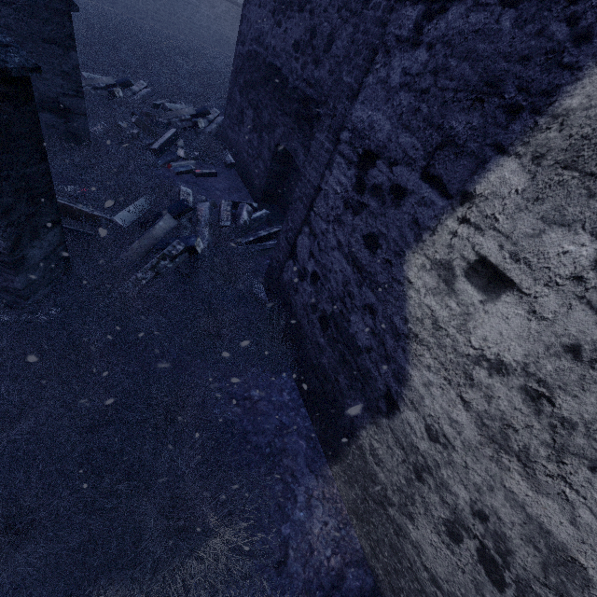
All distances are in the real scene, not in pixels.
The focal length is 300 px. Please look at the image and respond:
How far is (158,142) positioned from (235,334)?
4841 mm

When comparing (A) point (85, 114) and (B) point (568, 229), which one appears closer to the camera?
(B) point (568, 229)

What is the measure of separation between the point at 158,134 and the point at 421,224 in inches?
266

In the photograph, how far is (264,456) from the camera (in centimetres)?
290

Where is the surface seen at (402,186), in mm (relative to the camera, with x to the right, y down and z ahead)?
(752, -813, 2158)

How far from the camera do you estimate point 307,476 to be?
9.53 feet

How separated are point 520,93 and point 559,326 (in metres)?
1.17

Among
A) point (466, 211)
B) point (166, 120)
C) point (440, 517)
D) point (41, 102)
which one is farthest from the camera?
point (166, 120)

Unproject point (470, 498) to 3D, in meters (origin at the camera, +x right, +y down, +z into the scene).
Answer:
(1.02, 1.19, 1.78)

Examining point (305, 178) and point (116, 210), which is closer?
point (305, 178)

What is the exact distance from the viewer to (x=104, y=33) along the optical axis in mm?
11297

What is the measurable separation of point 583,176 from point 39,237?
3.84 meters

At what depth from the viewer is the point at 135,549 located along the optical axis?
6.05 ft

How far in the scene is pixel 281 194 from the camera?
6.34 metres

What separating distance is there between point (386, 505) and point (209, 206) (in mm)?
4506

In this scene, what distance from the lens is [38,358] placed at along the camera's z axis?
246cm

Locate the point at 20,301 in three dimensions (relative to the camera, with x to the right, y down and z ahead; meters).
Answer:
(-2.61, 0.03, 2.80)

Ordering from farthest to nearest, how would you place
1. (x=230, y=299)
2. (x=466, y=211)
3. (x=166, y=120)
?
(x=166, y=120), (x=230, y=299), (x=466, y=211)

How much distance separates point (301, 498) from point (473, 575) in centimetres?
142

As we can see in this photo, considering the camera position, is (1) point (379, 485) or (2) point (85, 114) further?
(2) point (85, 114)

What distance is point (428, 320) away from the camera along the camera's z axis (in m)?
2.00

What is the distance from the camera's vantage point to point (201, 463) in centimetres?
239

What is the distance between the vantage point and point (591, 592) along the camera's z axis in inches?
51.7
